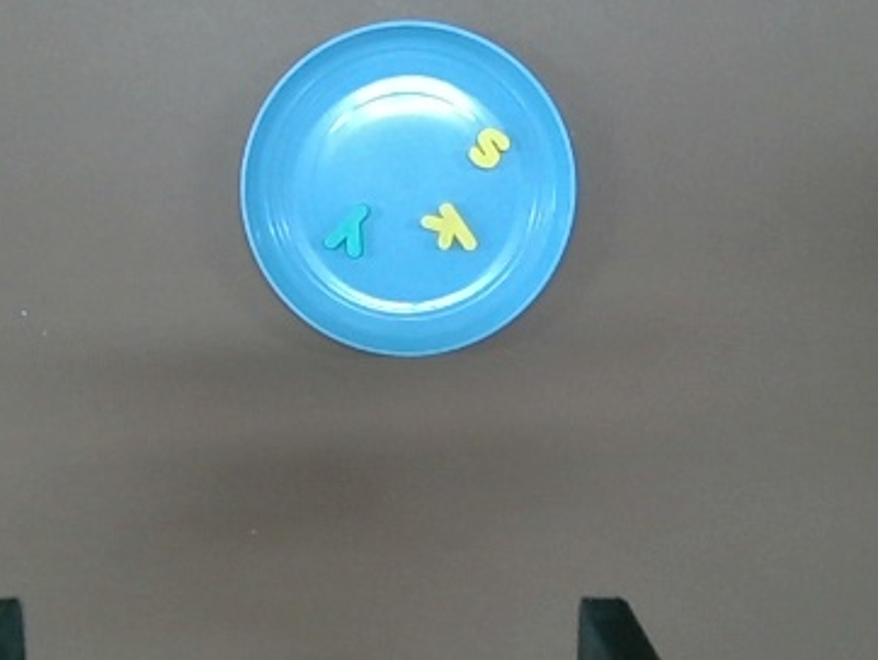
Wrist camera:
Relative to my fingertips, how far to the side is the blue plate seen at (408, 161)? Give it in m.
0.036 m right, approximately.
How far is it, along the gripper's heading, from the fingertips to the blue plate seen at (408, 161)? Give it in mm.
That'd be 414 mm.
